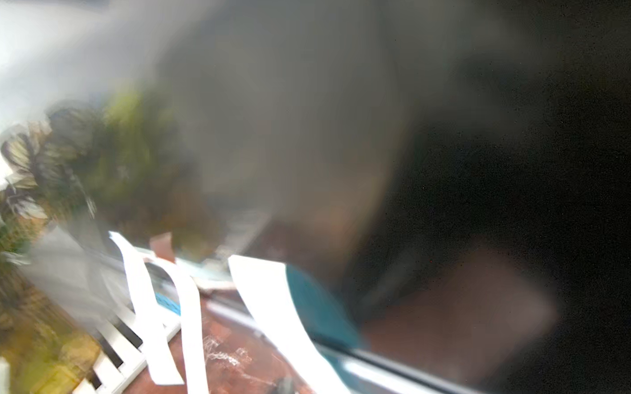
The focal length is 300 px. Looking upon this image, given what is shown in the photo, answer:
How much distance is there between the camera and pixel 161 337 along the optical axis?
15.4 centimetres

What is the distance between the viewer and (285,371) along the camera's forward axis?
311mm

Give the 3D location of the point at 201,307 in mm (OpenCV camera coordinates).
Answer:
(-43, 40, 118)

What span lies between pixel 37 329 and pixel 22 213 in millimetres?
161

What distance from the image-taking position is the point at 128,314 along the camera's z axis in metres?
0.573

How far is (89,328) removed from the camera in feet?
1.707

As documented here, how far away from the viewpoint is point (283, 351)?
0.240 ft

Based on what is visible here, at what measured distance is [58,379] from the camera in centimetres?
45.1

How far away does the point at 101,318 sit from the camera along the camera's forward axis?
0.570m

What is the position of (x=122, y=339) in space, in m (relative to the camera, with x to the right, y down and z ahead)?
(-0.309, 0.217, 0.509)

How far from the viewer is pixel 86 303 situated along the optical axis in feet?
1.832

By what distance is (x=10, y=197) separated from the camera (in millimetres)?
407

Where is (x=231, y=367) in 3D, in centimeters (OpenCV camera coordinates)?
(-9.7, 18.9, 35.4)

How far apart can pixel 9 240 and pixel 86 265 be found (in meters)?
0.218
